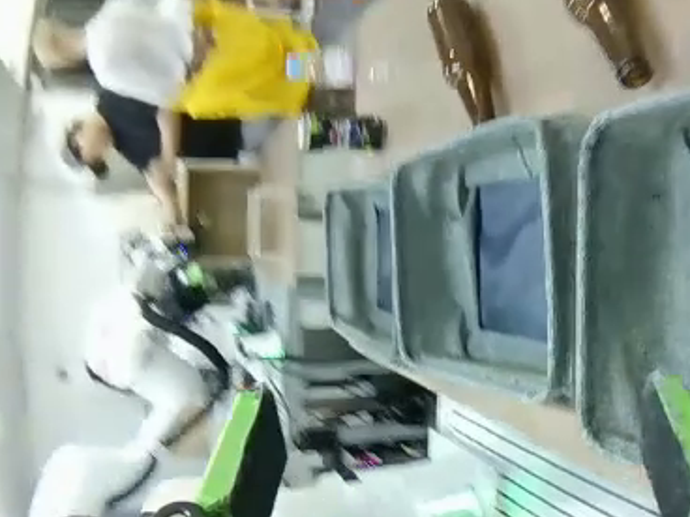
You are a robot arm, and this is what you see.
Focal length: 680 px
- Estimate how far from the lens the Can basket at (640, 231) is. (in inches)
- about 16.9 inches
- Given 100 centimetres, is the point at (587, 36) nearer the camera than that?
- yes
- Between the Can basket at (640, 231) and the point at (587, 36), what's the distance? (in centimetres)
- about 21.5 centimetres
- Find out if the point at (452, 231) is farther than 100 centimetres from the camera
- no
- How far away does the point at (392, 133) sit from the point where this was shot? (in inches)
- about 40.3 inches
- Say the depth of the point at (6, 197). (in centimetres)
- about 496.6 centimetres
